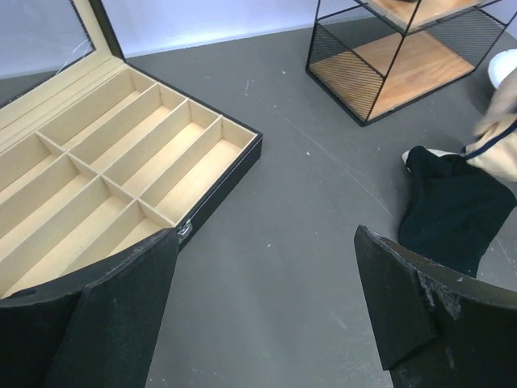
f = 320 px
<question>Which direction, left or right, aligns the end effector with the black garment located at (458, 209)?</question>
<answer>Right.</answer>
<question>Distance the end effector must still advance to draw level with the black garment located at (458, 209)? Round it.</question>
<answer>Approx. 6 in.</answer>
